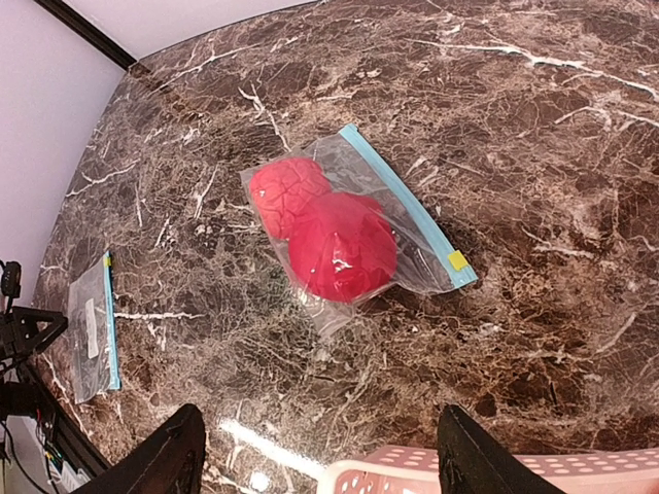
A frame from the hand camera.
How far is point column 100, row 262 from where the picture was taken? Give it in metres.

Point column 100, row 262 sits about 0.464m away.

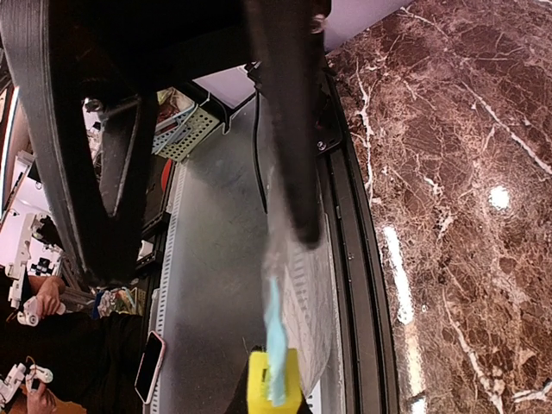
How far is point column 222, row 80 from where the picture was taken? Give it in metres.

Point column 222, row 80 sits about 0.665m away.

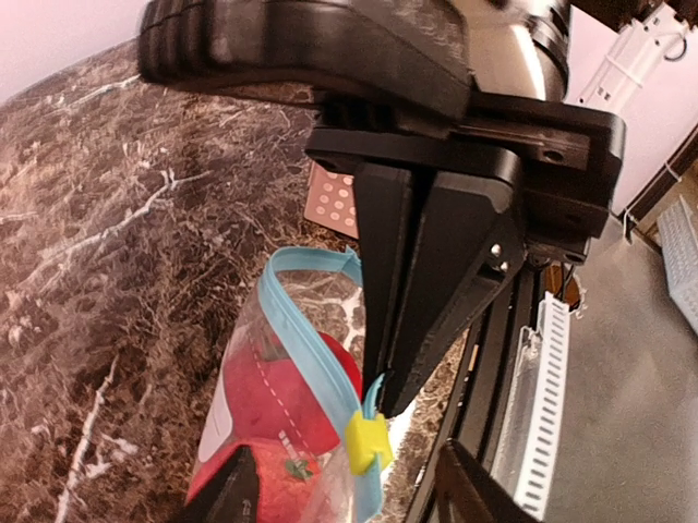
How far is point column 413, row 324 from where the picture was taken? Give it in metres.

Point column 413, row 324 sits about 0.104m away.

